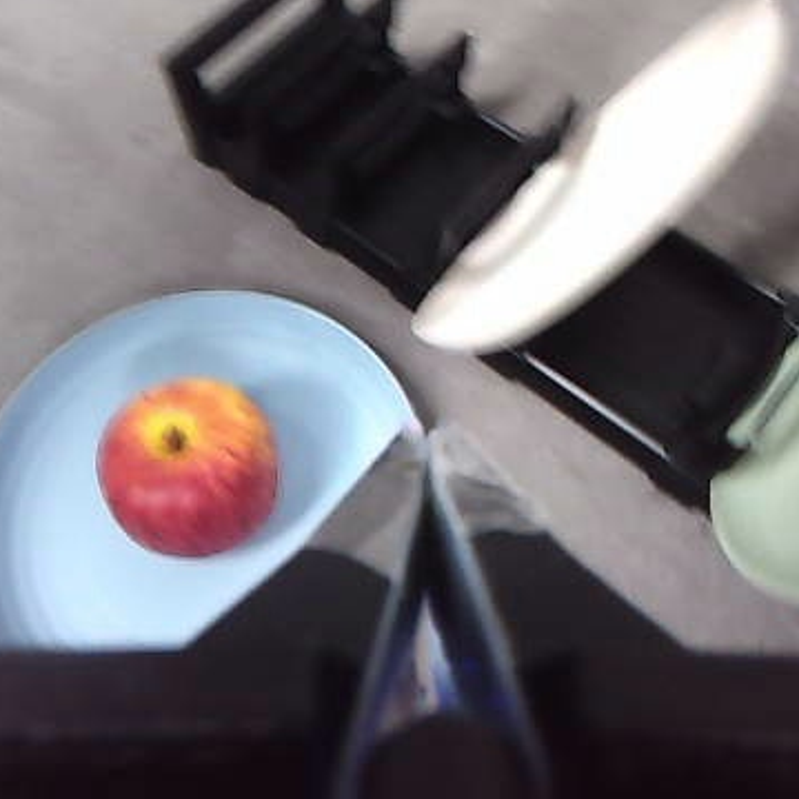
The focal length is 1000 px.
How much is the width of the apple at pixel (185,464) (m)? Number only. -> 0.068
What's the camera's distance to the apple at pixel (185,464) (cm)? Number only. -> 39.1
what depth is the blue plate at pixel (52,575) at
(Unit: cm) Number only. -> 43.1
